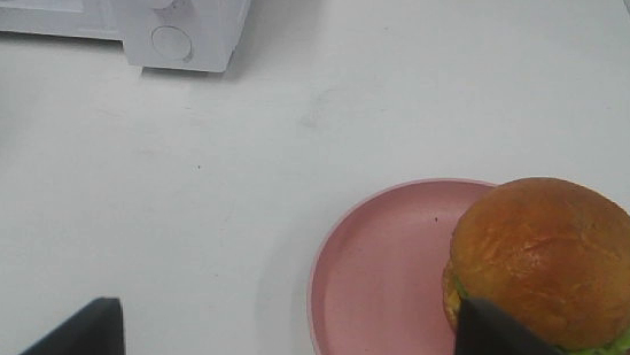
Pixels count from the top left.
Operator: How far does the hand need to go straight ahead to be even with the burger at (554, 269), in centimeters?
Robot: 15.7 cm.
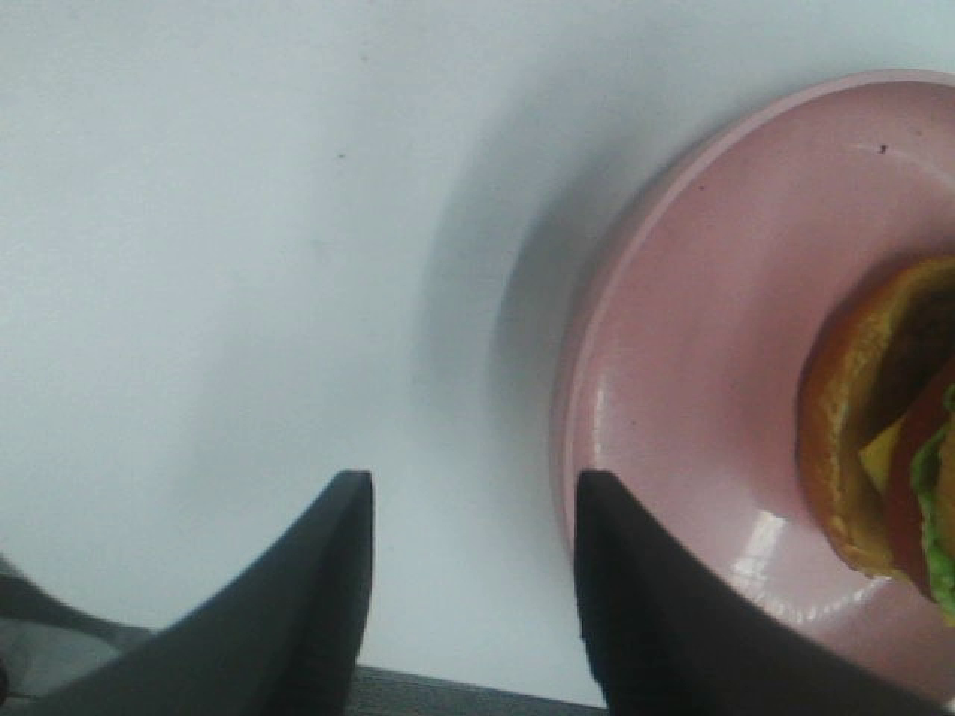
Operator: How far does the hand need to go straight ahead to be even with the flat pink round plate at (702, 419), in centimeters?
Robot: 10.6 cm.
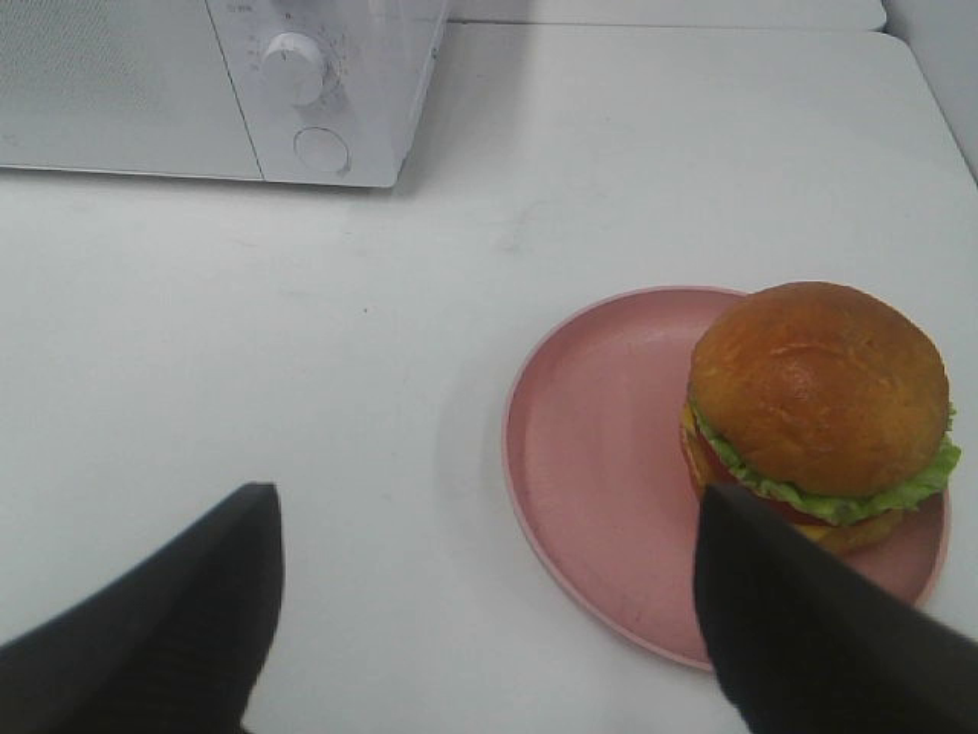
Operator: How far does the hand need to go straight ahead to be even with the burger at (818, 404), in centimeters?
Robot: 17.8 cm.
